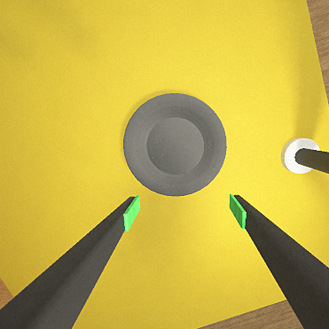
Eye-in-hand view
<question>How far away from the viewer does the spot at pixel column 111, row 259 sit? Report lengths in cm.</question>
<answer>53.3cm</answer>
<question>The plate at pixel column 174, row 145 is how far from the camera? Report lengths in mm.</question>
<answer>443mm</answer>
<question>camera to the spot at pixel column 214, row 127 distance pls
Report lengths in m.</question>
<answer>0.414m</answer>
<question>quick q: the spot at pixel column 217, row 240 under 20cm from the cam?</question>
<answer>No</answer>
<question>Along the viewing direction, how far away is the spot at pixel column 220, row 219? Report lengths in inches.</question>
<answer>18.8in</answer>
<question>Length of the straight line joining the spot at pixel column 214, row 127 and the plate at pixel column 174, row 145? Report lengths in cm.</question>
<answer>10.5cm</answer>
